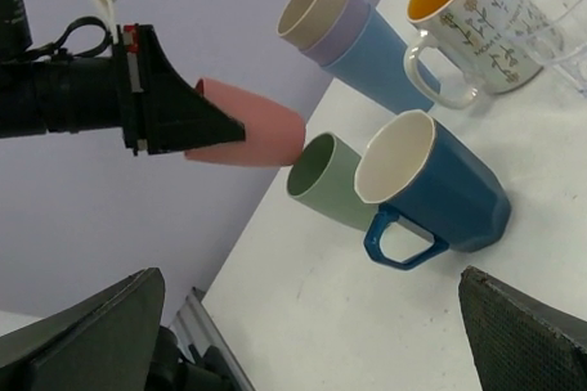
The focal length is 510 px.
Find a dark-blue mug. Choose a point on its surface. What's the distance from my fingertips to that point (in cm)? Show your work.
Where the fingertips would meet: at (309, 259), depth: about 14.9 cm
Dark-blue mug: at (428, 184), depth: about 35.4 cm
Ahead = object depth - fingertip depth = 35.4 - 14.9 = 20.5 cm
Right of the fingertips: about 8.1 cm
Down from the fingertips: about -2.7 cm
Straight-line distance = sqrt(ahead^2 + right^2 + down^2) = sqrt(20.5^2 + 8.1^2 + (-2.7)^2) = 22.2 cm
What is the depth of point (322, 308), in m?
0.556
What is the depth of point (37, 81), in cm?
35.8
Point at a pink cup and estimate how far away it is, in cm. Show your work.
Position in the image: (276, 129)
Edges: (242, 165), (253, 93)
Size in the image = sqrt((253 - 242)^2 + (165 - 93)^2) = 73 px
Actual size: about 6.7 cm
Depth = focal length * actual size / size in the image = 510 * 6.7 / 73 = 46.8 cm
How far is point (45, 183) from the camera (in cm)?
74.8
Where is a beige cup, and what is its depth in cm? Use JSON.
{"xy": [317, 4], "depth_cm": 49.4}
